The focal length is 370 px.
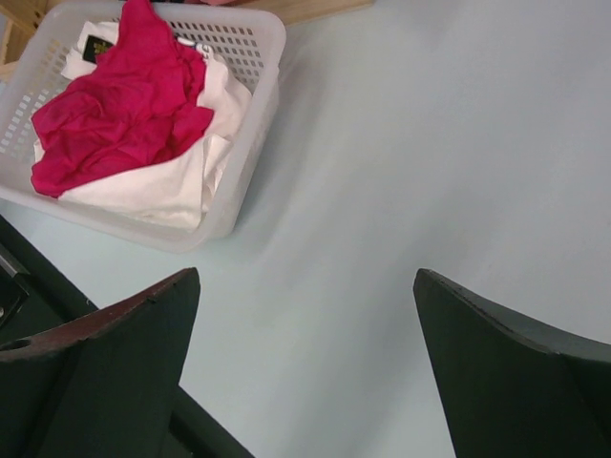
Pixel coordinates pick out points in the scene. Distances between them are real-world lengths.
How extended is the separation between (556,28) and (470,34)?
0.09 metres

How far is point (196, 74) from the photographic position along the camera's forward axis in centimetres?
45.3

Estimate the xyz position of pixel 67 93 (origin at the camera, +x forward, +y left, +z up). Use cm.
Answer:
(46.3, 30.4, 17.4)

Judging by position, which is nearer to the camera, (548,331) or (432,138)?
(548,331)

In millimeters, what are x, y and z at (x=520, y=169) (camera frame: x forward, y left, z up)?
(378, -215, 63)

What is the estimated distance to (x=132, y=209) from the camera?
0.40m

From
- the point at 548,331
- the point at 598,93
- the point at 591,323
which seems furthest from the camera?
the point at 598,93

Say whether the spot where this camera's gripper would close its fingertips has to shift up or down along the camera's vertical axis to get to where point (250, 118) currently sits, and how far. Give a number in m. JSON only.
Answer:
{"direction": "up", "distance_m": 0.125}

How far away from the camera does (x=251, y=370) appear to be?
0.40 m

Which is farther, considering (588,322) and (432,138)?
(432,138)

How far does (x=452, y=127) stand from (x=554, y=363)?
0.39m

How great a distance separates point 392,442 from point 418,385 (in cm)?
5.8

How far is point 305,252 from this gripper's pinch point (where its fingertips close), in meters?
0.27

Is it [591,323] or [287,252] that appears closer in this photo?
[591,323]

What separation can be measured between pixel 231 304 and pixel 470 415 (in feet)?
1.15

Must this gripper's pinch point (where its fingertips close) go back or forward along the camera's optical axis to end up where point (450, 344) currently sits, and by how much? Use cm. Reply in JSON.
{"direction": "back", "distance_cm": 3.8}

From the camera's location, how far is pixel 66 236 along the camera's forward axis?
51.2 centimetres

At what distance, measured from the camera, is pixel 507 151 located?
386mm

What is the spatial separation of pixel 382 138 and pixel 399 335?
0.709 feet

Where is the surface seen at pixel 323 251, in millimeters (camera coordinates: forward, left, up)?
(411, -15, -22)

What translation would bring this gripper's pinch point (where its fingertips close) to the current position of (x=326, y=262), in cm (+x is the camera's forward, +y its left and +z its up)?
(25.7, -1.9, -1.7)

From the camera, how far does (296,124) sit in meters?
0.46

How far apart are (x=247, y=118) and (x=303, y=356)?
0.806 feet

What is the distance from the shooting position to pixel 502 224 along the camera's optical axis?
369mm

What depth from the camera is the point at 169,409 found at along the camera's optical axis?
119 mm

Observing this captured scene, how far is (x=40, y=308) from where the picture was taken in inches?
19.25

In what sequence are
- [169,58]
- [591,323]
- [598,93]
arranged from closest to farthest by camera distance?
1. [591,323]
2. [598,93]
3. [169,58]
